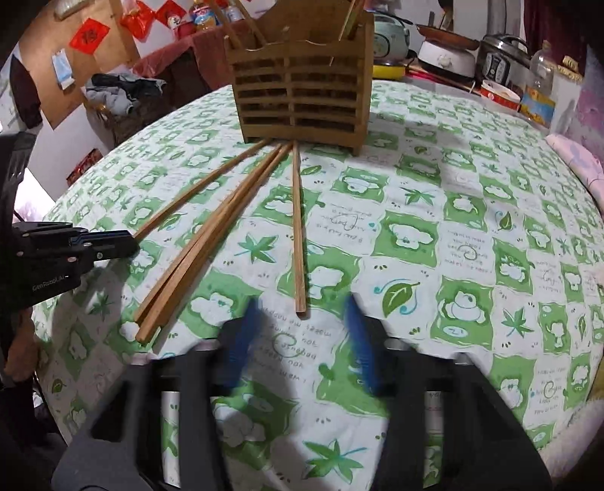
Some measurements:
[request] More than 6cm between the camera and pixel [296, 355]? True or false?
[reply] true
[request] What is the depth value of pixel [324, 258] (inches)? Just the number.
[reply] 5.7
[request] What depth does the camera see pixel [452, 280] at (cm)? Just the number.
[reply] 12.3
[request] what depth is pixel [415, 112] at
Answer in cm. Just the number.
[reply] 29.6
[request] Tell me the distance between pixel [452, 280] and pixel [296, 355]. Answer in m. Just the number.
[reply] 0.104
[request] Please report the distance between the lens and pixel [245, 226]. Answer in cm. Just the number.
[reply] 16.7
